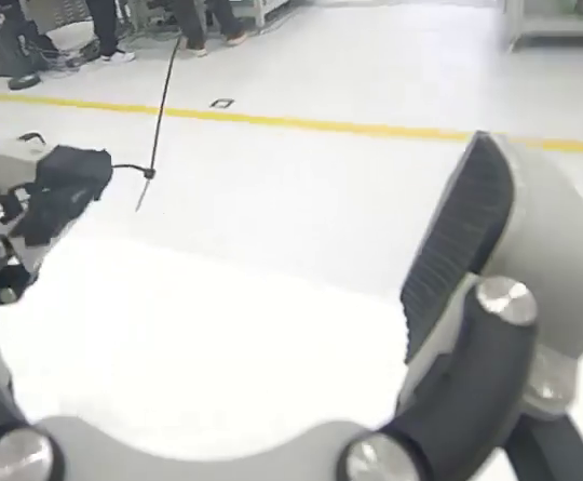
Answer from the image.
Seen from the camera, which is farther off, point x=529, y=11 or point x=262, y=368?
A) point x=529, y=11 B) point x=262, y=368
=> A) point x=529, y=11
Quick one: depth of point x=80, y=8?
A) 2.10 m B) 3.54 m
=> B) 3.54 m
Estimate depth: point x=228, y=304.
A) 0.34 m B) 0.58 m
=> B) 0.58 m
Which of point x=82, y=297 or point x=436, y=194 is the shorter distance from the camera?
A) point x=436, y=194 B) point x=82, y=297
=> B) point x=82, y=297
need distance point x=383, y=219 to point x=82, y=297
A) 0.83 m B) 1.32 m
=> B) 1.32 m
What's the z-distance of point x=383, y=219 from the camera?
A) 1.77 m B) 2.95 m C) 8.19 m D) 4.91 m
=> A) 1.77 m
